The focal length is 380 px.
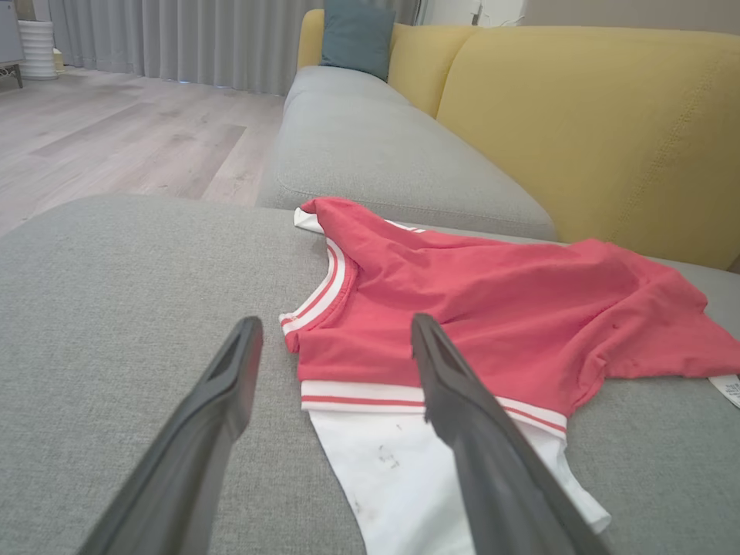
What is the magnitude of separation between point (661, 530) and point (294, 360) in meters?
0.227

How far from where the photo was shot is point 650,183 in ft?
2.121

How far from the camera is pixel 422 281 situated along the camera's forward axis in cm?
30.1

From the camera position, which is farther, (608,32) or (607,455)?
(608,32)

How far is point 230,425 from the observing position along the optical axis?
0.246 feet

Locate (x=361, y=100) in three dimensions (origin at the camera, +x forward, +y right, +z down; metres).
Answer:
(1.327, -0.030, -0.613)

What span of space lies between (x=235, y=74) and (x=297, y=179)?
3.281 meters

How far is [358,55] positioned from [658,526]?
2.774 meters

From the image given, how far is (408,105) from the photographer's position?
154.5 centimetres

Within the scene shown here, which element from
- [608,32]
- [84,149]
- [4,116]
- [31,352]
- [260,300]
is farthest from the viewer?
[4,116]

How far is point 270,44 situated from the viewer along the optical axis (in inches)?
126.85

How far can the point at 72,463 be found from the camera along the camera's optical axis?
16.3cm

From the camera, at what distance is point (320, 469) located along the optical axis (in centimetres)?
18.9

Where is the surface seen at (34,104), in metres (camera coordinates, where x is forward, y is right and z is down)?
(1.911, -1.873, -0.978)

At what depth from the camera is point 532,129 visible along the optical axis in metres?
0.926

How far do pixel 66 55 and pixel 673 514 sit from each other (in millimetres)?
4397

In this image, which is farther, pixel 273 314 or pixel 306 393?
pixel 273 314

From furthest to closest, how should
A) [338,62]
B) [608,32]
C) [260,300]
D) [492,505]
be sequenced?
[338,62] > [608,32] > [260,300] > [492,505]

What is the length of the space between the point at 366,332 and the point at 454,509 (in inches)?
4.43

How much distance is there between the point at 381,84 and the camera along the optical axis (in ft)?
7.029

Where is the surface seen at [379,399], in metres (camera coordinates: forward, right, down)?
(0.224, 0.006, 0.073)

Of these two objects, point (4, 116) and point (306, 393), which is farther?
point (4, 116)

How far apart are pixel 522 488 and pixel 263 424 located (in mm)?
171
